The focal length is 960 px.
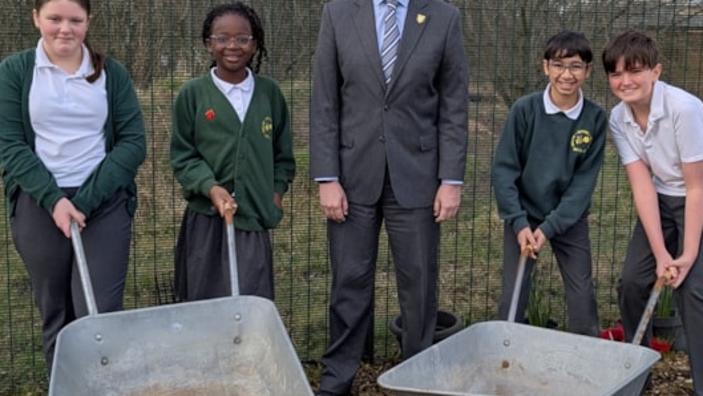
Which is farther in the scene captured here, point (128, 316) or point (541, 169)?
point (541, 169)

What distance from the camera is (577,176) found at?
3.72 metres

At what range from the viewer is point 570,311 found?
12.8ft

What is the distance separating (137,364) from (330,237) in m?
1.29

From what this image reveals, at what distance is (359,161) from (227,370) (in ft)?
3.67

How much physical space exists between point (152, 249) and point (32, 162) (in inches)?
78.1

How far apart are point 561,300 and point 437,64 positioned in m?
2.25

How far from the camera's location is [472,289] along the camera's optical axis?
4961 millimetres

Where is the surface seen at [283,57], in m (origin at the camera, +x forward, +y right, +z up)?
(4.45, -0.30, 0.64)

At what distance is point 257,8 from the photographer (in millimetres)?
4336

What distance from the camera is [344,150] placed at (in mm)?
3753

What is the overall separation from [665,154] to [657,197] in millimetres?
185

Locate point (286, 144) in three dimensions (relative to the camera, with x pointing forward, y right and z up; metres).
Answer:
(3.77, -0.25, 0.21)

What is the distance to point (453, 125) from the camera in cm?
372

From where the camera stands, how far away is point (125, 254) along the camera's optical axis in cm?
348

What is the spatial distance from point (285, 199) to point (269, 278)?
193 centimetres

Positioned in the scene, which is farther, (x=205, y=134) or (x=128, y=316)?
(x=205, y=134)

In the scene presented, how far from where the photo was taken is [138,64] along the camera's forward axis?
447cm

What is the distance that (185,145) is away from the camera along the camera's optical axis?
3621 mm

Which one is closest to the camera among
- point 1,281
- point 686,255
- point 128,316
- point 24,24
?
point 128,316

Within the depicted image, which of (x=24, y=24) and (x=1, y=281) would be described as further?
(x=1, y=281)

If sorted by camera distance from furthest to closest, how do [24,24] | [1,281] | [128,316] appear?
1. [1,281]
2. [24,24]
3. [128,316]

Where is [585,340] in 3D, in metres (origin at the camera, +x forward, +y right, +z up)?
(2.86, 0.71, -0.44)
